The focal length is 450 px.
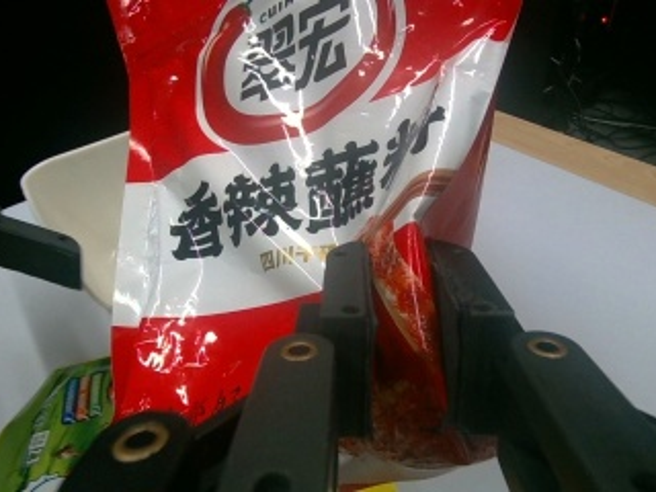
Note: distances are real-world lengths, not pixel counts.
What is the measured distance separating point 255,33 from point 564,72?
1.852 metres

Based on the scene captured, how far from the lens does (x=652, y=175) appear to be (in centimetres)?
40.2

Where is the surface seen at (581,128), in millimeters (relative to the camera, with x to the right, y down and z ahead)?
(957, -446, 1611)

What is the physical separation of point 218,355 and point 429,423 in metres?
0.053

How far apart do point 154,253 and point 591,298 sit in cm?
28.0

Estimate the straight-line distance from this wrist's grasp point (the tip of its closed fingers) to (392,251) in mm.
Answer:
23

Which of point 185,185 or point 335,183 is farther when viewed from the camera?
point 185,185

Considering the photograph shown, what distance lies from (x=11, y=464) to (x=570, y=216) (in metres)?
0.404

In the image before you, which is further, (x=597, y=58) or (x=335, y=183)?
(x=597, y=58)

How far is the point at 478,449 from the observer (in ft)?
0.277

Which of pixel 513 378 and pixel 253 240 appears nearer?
pixel 513 378

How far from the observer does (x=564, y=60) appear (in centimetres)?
159.6

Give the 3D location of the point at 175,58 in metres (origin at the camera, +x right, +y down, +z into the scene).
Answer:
(-0.054, -0.067, 0.162)

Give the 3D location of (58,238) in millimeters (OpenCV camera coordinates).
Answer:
(-120, -3, 207)

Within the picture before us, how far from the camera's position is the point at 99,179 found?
34.5 centimetres

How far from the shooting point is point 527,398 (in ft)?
0.192

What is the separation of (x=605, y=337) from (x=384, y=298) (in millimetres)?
250

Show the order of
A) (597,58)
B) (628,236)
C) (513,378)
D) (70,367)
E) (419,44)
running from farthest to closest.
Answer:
(597,58), (628,236), (70,367), (419,44), (513,378)

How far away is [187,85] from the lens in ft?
0.515

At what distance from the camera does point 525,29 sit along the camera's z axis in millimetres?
1401

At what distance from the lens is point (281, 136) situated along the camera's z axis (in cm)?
14.1

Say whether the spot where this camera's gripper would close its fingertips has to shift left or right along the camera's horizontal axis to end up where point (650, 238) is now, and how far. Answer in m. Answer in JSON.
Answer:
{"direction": "right", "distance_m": 0.232}

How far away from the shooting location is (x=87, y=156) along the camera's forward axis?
334 mm

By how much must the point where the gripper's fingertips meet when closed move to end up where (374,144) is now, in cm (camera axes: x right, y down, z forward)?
(-0.4, -3.5, 1.3)

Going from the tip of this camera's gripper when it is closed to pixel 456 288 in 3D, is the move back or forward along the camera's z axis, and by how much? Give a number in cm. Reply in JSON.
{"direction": "back", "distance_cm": 3.3}

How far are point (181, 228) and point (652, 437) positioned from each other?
0.420 ft

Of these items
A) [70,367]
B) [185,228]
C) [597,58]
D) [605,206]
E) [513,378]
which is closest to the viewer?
[513,378]
